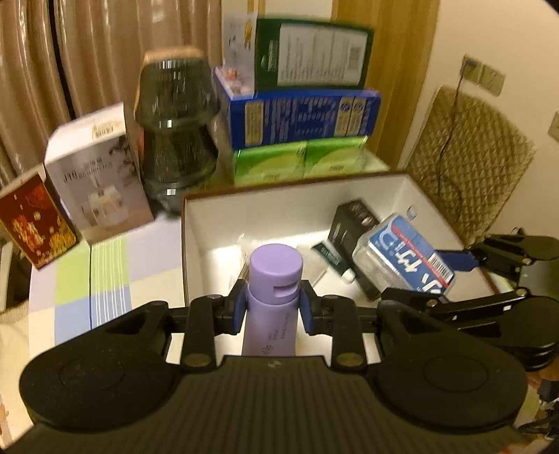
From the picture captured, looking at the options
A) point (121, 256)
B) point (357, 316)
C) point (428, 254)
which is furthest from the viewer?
point (121, 256)

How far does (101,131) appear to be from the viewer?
0.287 metres

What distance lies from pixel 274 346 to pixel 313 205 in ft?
0.847

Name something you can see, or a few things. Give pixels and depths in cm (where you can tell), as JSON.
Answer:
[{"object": "checked cloth", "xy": [95, 280], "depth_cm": 33.0}, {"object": "woven chair", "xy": [468, 157], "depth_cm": 68.1}, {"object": "small green-and-white tube", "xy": [332, 260], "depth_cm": 37.8}, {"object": "dark glass jar", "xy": [175, 133]}, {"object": "red box", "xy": [35, 217]}, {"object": "white product box", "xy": [98, 171], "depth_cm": 30.3}]

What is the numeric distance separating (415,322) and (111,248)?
17.33 inches

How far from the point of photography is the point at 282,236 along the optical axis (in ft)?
1.327

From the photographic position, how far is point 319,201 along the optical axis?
0.367m

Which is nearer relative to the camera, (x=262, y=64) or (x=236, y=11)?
(x=262, y=64)

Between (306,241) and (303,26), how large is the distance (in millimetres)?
331

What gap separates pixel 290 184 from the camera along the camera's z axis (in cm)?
33.5

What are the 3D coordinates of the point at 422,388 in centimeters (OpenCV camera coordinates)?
(3.4, 3.8, 4.4)

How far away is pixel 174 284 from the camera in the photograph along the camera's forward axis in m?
0.346

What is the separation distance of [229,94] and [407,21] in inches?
26.80

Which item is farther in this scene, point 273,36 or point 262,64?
point 262,64

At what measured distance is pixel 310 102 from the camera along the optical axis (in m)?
0.383

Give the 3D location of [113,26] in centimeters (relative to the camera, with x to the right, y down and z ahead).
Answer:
(-71.4, -87.4, 73.4)

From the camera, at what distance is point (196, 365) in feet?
0.189

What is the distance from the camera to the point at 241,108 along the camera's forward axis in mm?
357
